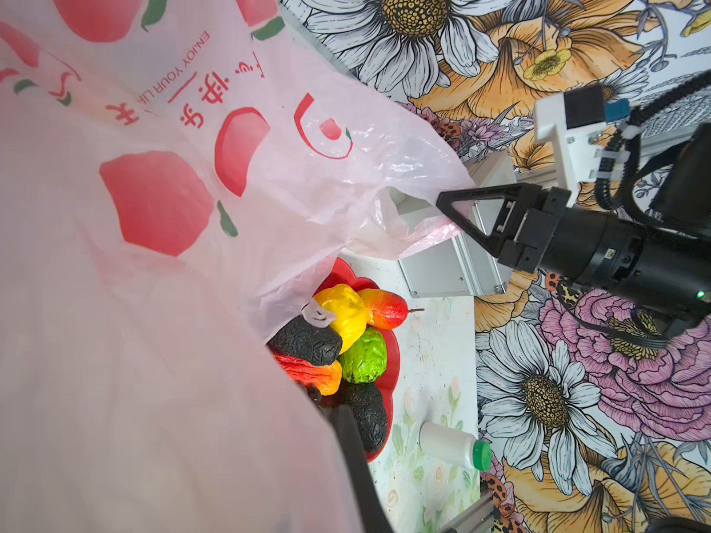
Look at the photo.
What depth would a depth sensor at the camera report for the spot at (525, 220)? Tell me briefly. The spot at (525, 220) sits about 10.2 inches away.
How far does the camera sit from the spot at (411, 282)? Tell me briefly. I'd estimate 23.1 inches.
Where along the depth axis is the spot at (404, 89), counting from the camera? Tell me briefly. The depth is 22.7 inches.
I need to know if the spot at (407, 296) is closer than 10 inches to the camera. Write 1 for yes and 0 for no. 0
Estimate the camera's range to the spot at (522, 63). Tell me briefly. Close to 20.4 inches.
Camera distance of the spot at (490, 494)? Tell me briefly. Its depth is about 30.4 inches.
